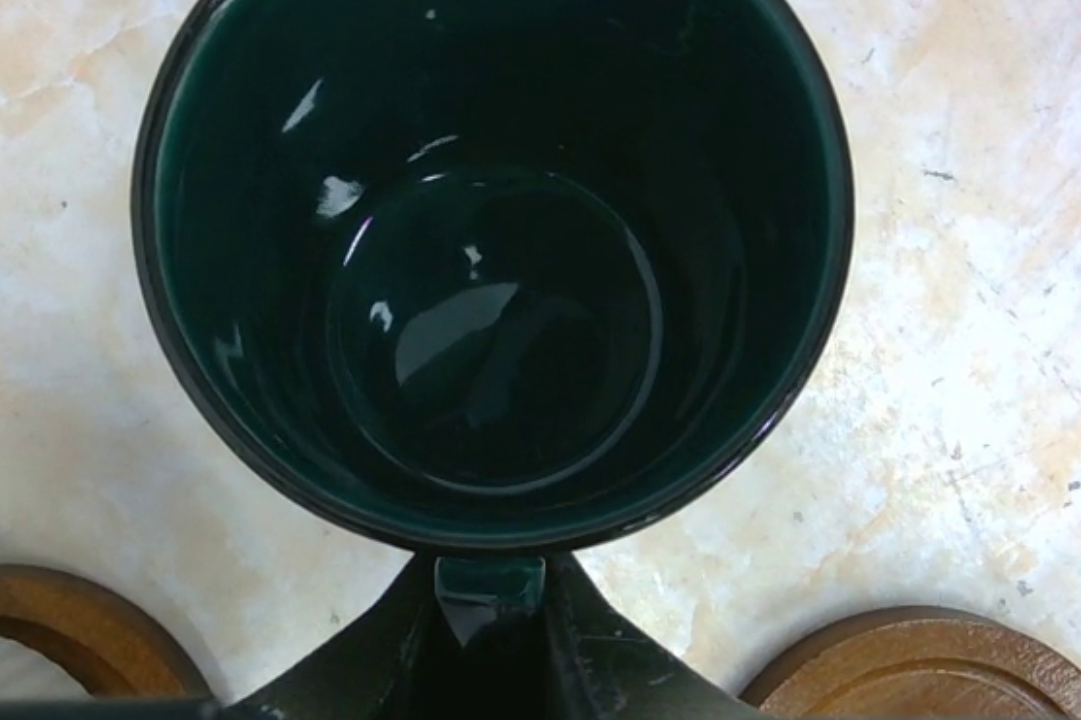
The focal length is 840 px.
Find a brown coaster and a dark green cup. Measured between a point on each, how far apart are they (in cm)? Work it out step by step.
Brown coaster: at (917, 662), depth ≈ 20.1 cm
Dark green cup: at (493, 187), depth ≈ 15.4 cm
Gap across the image ≈ 14.3 cm
Depth gap = 20.1 - 15.4 = 4.7 cm
Total distance = √(gap across the image² + depth gap²) = √(14.3² + 4.7²) = 15.1 cm
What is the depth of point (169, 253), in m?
0.105
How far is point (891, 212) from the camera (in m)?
0.201
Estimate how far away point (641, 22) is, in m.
0.116
